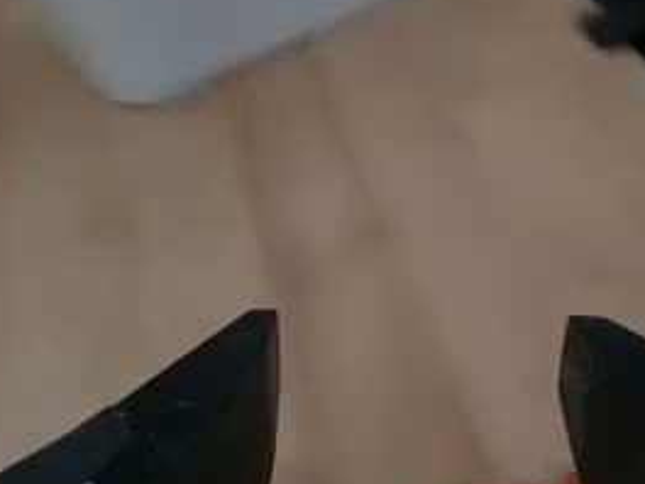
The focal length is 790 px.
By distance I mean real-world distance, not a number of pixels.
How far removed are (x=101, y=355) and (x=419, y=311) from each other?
4.15 inches

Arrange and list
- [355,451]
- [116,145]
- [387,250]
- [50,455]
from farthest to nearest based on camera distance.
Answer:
[116,145] → [387,250] → [355,451] → [50,455]

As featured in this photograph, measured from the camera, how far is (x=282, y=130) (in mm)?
335

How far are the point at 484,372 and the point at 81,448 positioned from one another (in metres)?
0.20

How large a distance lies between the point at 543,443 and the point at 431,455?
3.4 cm

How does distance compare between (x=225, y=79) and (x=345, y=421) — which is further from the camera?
(x=225, y=79)

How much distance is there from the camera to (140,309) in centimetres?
27.4

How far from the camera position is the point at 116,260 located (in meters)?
0.29

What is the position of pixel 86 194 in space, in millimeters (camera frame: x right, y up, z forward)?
(-92, 19, 312)

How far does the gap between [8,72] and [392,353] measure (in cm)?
23.1

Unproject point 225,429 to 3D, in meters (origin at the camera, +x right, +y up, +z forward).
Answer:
(-0.009, -0.018, 0.076)

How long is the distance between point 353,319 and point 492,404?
2.13 inches

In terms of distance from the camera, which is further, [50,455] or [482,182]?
[482,182]

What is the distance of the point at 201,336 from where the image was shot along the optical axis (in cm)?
26.5

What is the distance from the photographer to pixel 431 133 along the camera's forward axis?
0.33m

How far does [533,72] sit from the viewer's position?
1.178ft

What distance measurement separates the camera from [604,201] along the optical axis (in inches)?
11.87

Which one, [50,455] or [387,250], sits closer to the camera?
[50,455]

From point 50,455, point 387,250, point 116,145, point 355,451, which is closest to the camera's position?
point 50,455

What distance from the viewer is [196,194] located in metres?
0.31

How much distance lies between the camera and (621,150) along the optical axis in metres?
0.32

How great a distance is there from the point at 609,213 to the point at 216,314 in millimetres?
152

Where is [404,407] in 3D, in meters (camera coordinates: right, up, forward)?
(0.025, -0.051, 0.245)
